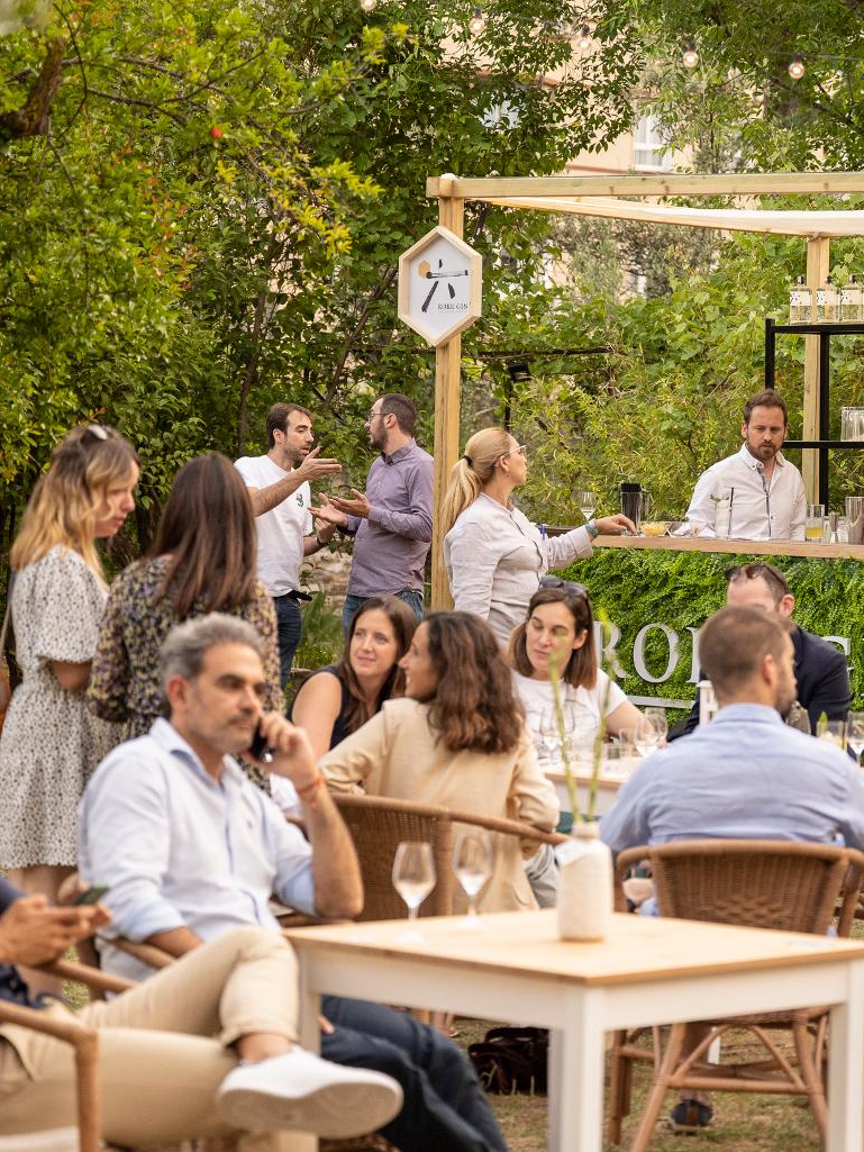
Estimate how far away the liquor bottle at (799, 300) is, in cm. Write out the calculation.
Opposite edges: (800, 282), (800, 323)
Physical size ≈ 23.0 cm
Size in the image = 323 - 282 = 41 px
Focal length ≈ 2380 px
Distance from the camera = focal length * physical size / size in the image = 2380 * 23.0 / 41 = 1335.1 cm
